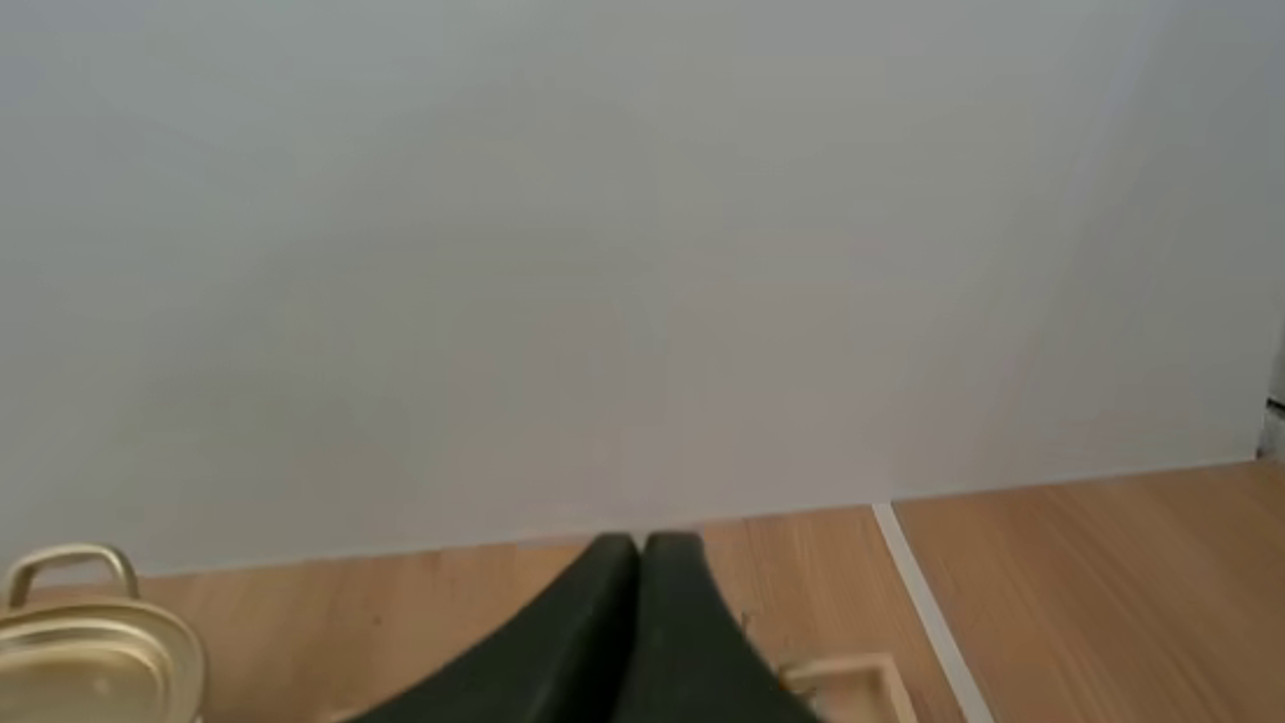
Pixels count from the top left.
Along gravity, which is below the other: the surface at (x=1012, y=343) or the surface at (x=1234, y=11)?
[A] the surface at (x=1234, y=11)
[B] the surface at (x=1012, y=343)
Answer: B
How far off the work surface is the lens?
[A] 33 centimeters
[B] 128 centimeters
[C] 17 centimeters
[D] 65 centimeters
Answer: A
